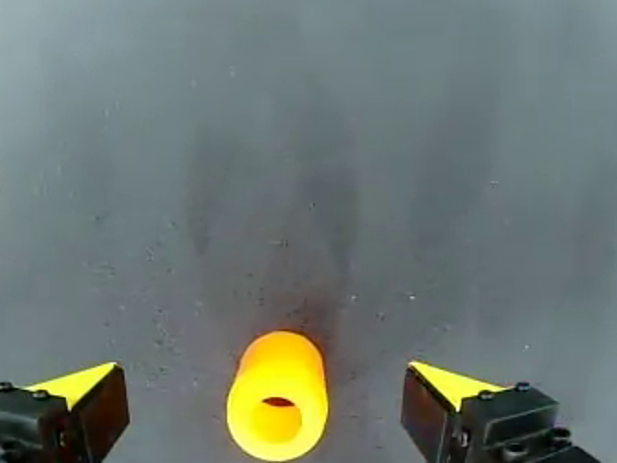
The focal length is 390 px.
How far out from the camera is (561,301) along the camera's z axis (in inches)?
5.90

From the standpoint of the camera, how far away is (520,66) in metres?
0.160

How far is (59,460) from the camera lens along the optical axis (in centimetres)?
5.7

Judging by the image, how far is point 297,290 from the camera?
0.147m

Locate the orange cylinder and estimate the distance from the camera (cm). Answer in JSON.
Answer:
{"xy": [277, 401], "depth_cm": 9.9}

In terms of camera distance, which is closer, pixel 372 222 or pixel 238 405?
pixel 238 405

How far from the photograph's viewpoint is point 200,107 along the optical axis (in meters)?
0.154

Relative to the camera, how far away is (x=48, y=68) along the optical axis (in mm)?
154

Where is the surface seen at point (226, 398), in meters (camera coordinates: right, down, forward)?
(-0.032, 0.067, 0.142)

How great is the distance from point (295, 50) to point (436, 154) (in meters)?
0.075

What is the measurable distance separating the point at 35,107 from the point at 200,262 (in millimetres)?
120

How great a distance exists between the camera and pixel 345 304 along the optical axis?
14.7 centimetres

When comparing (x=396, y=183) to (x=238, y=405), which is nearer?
(x=238, y=405)

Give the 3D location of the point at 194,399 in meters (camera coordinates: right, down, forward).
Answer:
(-0.045, 0.069, 0.142)

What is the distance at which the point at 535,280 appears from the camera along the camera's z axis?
0.150 meters

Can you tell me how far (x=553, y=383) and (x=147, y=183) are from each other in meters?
0.205
